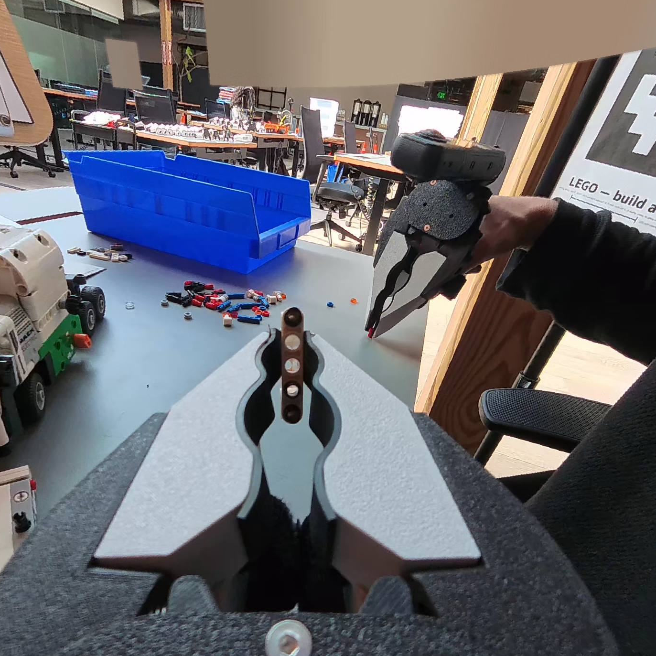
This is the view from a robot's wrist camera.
In terms of distance from the camera, by what margin does the spot at pixel (117, 136) exceed the spot at pixel (448, 188)?
With the spot at pixel (448, 188) set to zero depth, the spot at pixel (117, 136) sits at 241.0 centimetres.
Find the real distance, not the image one, between the spot at pixel (198, 251) and the spot at pixel (448, 188).
A straight line from the spot at pixel (198, 251) to the spot at pixel (448, 188) would be 32.0 centimetres long.
Is the spot at pixel (198, 251) in front of the spot at pixel (315, 180), as seen from the camera? True or false?
True
